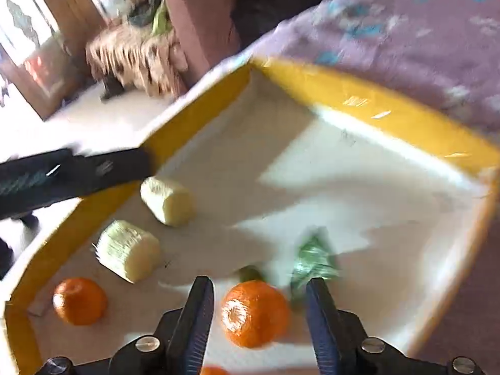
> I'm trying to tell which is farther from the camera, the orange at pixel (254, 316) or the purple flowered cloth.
That's the purple flowered cloth.
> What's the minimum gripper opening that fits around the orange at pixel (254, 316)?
I'd estimate 3.4 centimetres.
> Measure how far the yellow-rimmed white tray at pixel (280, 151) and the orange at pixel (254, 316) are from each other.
Close to 13.9 centimetres.
